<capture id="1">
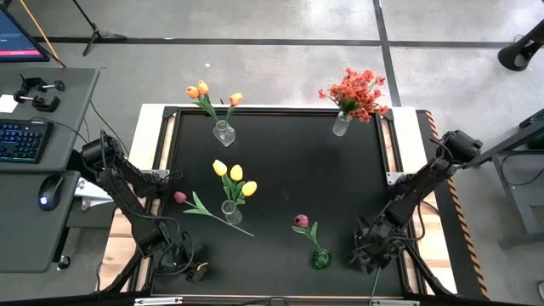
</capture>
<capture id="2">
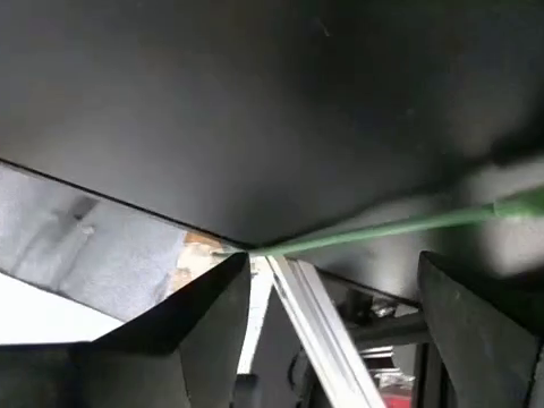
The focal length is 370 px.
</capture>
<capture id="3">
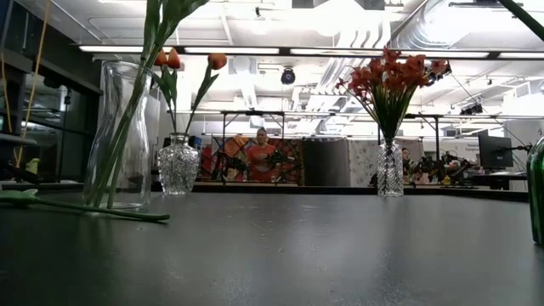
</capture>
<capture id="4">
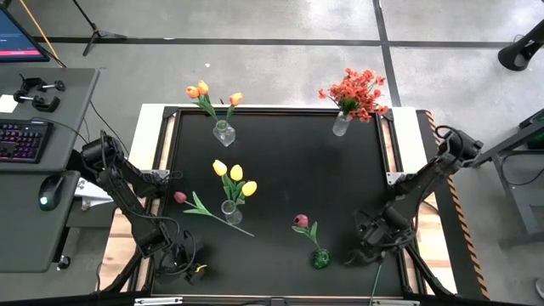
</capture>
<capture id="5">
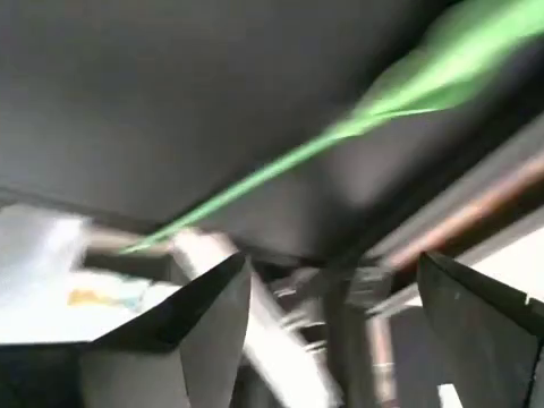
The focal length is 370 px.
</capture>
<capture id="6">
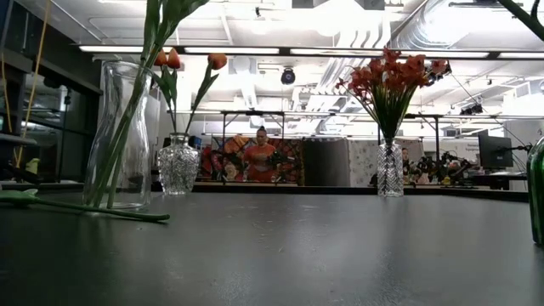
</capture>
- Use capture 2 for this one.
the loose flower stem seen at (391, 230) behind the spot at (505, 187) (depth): 3.4 centimetres
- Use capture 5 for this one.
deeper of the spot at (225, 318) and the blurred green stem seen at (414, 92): the blurred green stem seen at (414, 92)
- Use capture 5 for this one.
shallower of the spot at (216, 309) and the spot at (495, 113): the spot at (216, 309)
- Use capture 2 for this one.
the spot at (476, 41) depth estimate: 6.3 centimetres
